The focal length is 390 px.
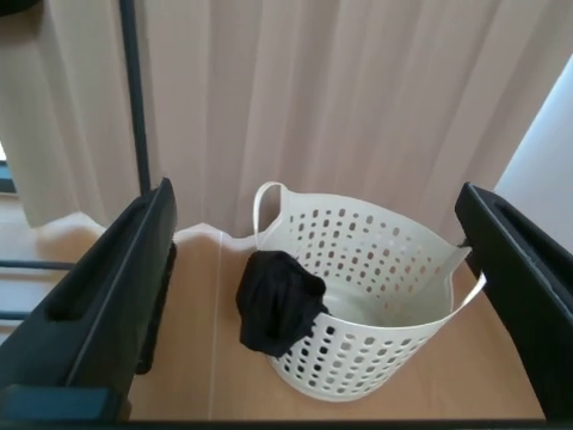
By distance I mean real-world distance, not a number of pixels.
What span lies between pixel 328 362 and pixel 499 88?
0.83 meters

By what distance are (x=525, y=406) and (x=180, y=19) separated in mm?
1228

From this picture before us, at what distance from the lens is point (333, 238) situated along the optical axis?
1.01 metres

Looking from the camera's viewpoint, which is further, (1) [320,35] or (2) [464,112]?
(2) [464,112]

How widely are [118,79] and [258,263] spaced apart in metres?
0.61

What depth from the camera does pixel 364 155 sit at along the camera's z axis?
1097 millimetres

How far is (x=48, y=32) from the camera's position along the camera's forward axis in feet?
2.74

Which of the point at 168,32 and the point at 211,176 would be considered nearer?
the point at 168,32

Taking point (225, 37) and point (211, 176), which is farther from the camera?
point (211, 176)

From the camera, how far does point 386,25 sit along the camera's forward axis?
0.87 meters

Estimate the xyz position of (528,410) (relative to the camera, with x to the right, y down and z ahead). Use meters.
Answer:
(0.593, 0.479, 0.934)

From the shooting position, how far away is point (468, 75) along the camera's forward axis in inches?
38.38

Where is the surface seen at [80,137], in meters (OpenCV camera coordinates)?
(-0.521, -0.195, 0.975)

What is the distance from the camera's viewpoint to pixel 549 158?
1006mm

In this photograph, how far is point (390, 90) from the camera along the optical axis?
97.5cm

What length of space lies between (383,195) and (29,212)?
103.4cm

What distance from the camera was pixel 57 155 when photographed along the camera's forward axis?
1057 millimetres

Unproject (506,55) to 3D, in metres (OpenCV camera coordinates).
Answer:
(0.550, -0.398, 0.954)

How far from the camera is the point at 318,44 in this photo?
0.89 metres

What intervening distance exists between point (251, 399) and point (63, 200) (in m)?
0.79

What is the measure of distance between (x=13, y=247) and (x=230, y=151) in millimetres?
686
